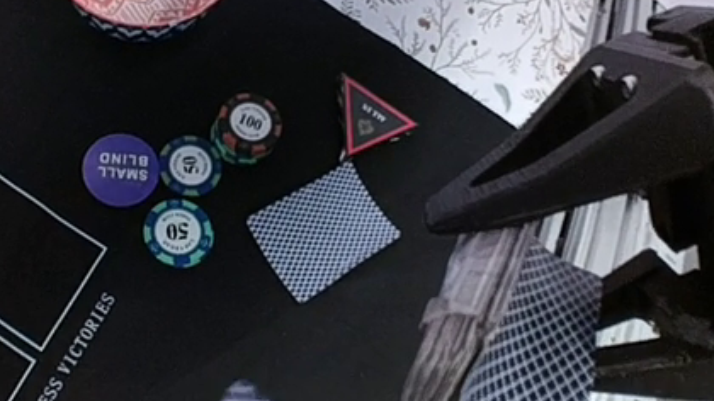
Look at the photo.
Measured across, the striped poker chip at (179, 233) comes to 41 mm.
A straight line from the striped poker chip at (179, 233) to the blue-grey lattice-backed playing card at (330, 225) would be 97 mm long.
